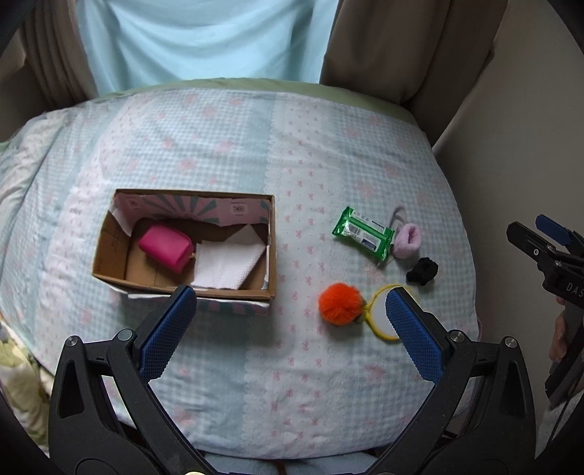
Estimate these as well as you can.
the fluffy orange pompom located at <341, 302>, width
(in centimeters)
Just about 7.1 cm.

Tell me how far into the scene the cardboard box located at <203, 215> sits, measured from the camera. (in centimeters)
Roughly 39.8 cm.

